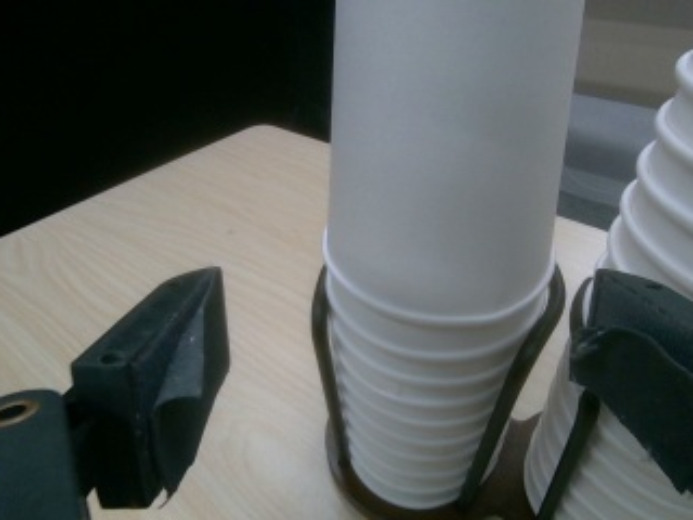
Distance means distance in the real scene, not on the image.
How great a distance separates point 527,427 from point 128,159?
684 mm

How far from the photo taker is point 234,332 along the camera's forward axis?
361 millimetres

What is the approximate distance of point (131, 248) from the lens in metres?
0.458

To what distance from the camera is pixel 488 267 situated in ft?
0.486

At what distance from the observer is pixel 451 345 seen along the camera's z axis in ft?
0.531

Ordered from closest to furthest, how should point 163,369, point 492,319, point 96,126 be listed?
point 163,369 → point 492,319 → point 96,126

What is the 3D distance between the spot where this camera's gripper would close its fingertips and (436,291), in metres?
0.043

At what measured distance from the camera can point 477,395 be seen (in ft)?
0.589

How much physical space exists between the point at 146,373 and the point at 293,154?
21.87 inches

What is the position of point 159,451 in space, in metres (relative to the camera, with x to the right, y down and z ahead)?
(-0.027, 0.028, 0.069)

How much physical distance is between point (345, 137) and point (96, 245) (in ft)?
1.306

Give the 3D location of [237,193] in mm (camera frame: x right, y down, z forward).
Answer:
(-122, -74, 531)

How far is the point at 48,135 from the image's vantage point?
636mm

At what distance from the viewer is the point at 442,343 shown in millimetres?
161

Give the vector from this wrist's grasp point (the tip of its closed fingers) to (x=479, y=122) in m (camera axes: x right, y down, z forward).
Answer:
(0.024, -0.044, 0.013)

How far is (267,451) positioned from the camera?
0.282 metres

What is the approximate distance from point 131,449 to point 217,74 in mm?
828

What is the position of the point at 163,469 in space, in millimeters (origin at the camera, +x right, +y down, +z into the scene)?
(-27, 31, 69)

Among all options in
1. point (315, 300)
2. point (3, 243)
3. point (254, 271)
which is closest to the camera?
point (315, 300)

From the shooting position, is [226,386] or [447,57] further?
[226,386]

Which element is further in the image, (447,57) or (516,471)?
(516,471)

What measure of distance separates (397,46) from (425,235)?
5.4 cm

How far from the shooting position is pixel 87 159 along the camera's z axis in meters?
0.684

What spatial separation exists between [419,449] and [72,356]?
0.279 meters

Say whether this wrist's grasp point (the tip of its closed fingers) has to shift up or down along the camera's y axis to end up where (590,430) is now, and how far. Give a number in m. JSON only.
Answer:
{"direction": "down", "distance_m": 0.054}

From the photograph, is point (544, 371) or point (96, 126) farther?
point (96, 126)

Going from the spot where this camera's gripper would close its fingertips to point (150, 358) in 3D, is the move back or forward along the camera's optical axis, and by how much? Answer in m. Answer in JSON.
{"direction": "back", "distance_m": 0.044}
